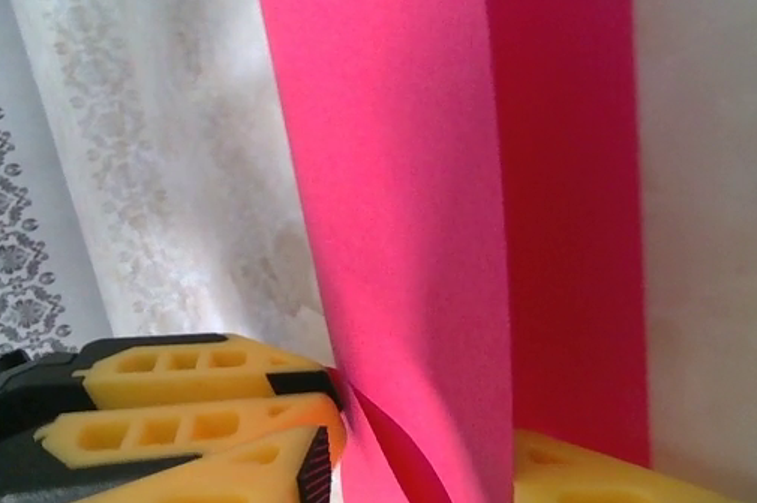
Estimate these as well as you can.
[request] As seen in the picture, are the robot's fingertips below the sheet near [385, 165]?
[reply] Yes
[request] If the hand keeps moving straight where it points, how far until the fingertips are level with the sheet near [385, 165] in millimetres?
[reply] About 29 millimetres
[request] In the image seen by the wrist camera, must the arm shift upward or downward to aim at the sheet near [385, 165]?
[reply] Up
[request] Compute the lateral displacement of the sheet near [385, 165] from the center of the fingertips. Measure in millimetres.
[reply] 3 millimetres to the left
